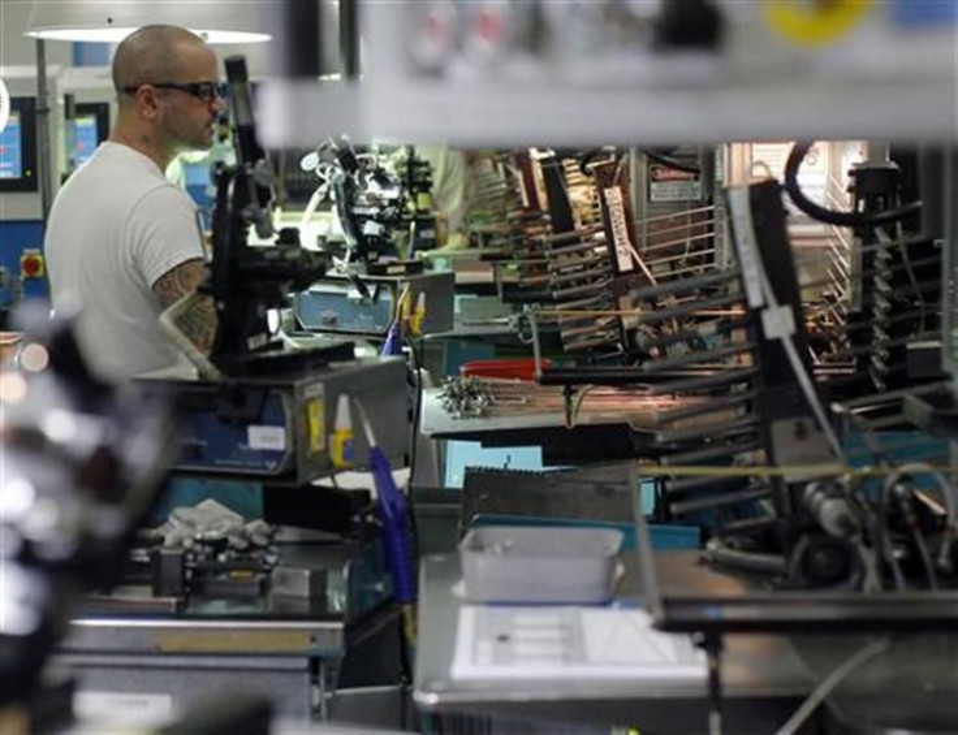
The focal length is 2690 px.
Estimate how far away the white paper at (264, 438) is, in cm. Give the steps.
Endpoints: (247, 436), (286, 439)
Real span ~ 6.1 cm
Apparent span = sqrt((286 - 247)**2 + (439 - 436)**2) = 39 px
Depth = focal length * real span / apparent span = 2690 * 6.1 / 39 = 420.7 cm
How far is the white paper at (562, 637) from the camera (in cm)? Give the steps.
Endpoints: (453, 656), (703, 656)
Real span ~ 32.7 cm
Apparent span = 703 - 453 = 250 px
Depth = focal length * real span / apparent span = 2690 * 32.7 / 250 = 351.9 cm
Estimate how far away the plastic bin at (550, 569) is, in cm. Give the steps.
Endpoints: (460, 562), (618, 565)
Real span ~ 22.6 cm
Apparent span = sqrt((618 - 460)**2 + (565 - 562)**2) = 158 px
Depth = focal length * real span / apparent span = 2690 * 22.6 / 158 = 384.8 cm
